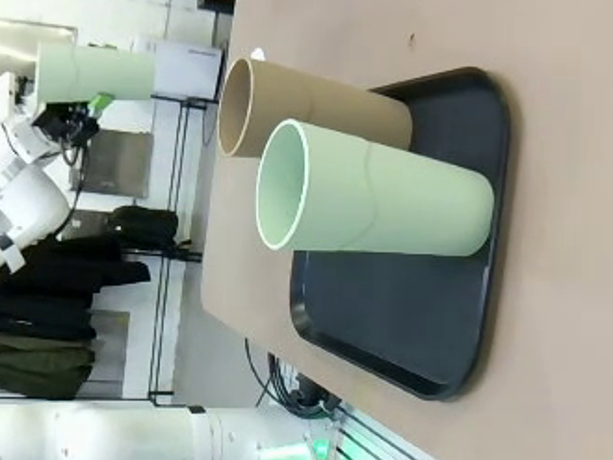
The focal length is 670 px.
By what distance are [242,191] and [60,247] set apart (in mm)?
3105

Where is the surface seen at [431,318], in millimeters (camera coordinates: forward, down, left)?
(546, 71, -104)

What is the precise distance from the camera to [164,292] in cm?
426.5

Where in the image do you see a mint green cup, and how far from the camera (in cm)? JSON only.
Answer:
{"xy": [374, 204], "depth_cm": 43.6}

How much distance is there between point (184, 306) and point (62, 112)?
3.404 metres

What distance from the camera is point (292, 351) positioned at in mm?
777

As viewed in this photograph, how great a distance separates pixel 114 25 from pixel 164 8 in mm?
350

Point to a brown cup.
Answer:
(314, 108)

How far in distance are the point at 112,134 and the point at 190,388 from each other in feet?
5.500

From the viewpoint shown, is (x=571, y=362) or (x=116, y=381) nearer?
(x=571, y=362)

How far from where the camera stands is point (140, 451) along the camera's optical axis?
0.899 metres

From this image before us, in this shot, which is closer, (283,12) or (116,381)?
(283,12)

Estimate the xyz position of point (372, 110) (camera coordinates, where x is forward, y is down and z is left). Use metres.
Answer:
(0.583, -0.105, -0.058)

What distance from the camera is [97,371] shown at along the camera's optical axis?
13.466 ft

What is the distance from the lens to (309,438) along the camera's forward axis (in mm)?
976

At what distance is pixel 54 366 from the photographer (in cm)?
371.8

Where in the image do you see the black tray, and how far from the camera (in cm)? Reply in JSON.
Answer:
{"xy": [404, 325], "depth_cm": 58.1}

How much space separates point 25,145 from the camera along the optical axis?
97.3 cm

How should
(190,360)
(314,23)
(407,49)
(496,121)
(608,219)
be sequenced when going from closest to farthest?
1. (608,219)
2. (496,121)
3. (407,49)
4. (314,23)
5. (190,360)

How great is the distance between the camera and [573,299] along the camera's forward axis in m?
0.410
